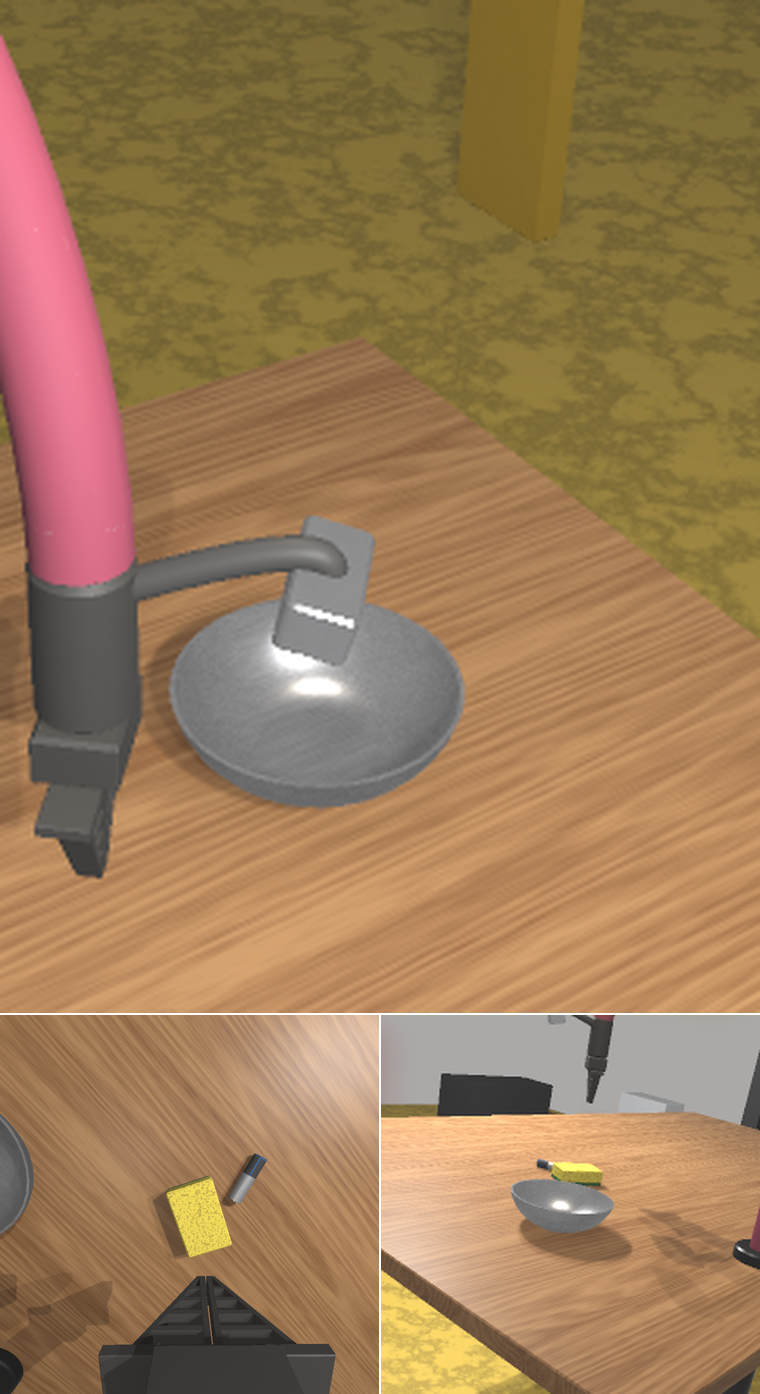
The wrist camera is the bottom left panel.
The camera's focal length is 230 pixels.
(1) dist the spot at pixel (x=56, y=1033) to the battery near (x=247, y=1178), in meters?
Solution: 0.282m
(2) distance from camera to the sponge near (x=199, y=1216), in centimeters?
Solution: 29.1cm
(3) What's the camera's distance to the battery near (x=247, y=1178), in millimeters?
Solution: 293mm
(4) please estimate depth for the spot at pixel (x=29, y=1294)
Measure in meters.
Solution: 0.356m
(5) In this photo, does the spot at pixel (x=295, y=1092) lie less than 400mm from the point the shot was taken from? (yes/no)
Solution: yes
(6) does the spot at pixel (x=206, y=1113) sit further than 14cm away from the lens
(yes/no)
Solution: yes
